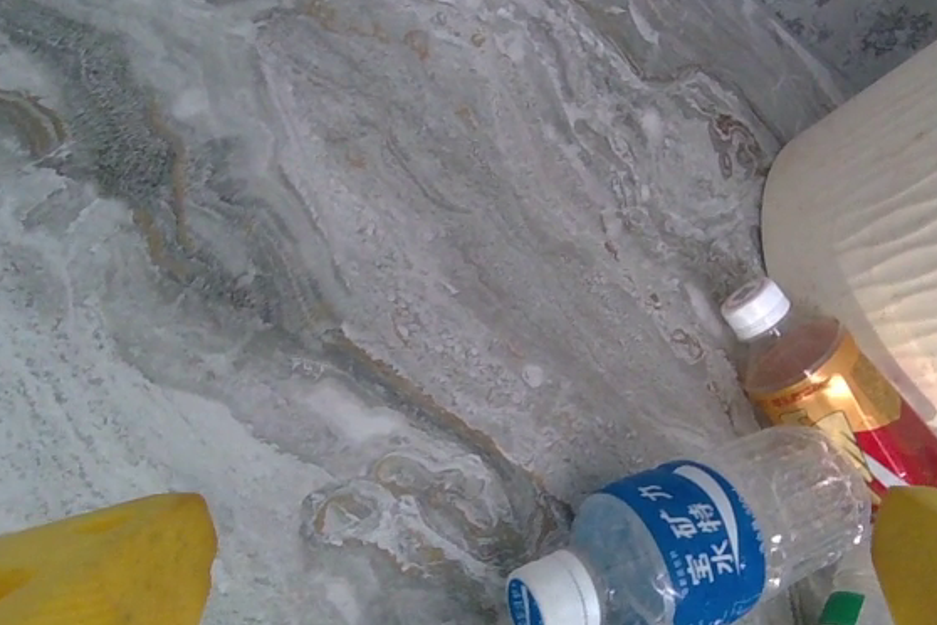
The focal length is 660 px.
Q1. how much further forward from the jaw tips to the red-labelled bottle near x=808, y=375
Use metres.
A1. about 0.191 m

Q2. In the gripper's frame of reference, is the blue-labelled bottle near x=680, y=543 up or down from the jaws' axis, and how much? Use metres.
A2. down: 0.110 m

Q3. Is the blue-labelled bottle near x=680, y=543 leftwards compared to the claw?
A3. no

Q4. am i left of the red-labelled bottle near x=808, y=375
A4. yes

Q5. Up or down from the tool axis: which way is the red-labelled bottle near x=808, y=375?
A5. down

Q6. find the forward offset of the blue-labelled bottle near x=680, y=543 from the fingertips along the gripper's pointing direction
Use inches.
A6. about 3.9 in

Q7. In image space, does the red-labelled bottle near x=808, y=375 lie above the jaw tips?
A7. yes

